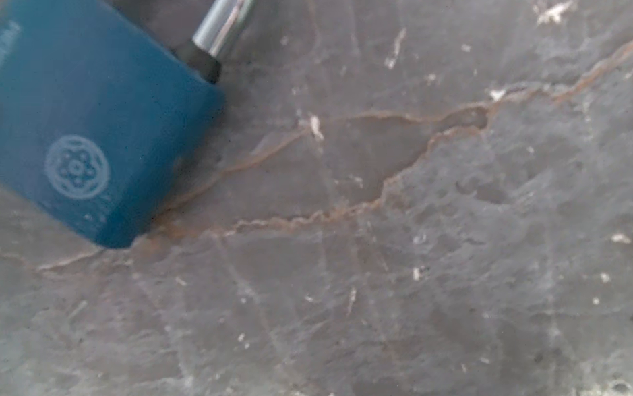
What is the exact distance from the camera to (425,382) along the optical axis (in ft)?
0.292

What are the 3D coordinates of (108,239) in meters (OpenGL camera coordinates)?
(-0.037, -0.008, -0.093)

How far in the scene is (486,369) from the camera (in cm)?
8.6

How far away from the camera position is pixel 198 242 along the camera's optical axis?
0.331ft

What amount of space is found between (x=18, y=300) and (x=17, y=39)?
49 mm

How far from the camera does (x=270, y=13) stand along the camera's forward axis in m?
0.098

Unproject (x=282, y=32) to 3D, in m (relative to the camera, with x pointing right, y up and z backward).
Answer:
(-0.005, 0.030, -0.098)

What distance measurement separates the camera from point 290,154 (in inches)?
3.82

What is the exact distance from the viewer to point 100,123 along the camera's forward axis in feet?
0.296

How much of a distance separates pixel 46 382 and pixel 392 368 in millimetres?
75

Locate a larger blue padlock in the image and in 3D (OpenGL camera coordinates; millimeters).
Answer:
(82, 102), at (-38, 14, -91)

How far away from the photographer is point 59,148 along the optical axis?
9.1 cm

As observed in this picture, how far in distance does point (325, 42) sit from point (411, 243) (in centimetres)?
4.1

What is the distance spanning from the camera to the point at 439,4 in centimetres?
9.1

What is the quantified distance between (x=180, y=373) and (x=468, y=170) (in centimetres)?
7.3
